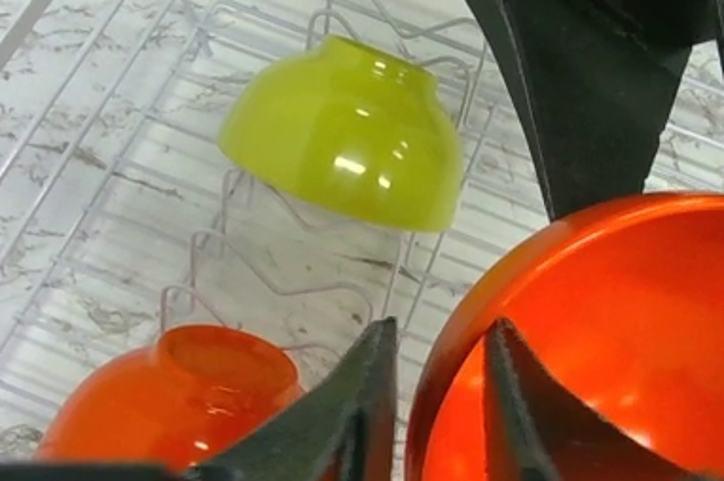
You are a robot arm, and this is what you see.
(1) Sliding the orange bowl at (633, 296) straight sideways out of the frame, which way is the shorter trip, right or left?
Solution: Right
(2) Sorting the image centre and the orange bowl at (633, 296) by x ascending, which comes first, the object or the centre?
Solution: The centre
